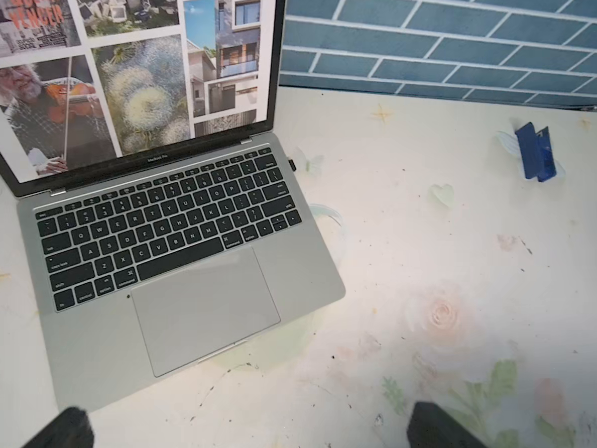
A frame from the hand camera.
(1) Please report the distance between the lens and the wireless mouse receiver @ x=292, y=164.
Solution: It's 17.1 in away.
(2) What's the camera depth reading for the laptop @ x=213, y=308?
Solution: Approximately 13.7 in.
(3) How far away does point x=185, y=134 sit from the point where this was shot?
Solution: I'd estimate 14.8 in.
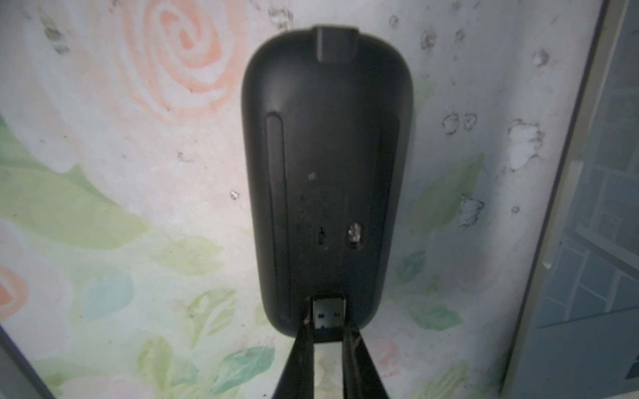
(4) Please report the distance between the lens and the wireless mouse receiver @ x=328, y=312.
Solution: It's 3.5 in away.
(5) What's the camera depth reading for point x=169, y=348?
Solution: Approximately 4.9 in.
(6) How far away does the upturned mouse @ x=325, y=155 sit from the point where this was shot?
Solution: I'd estimate 2.8 in.
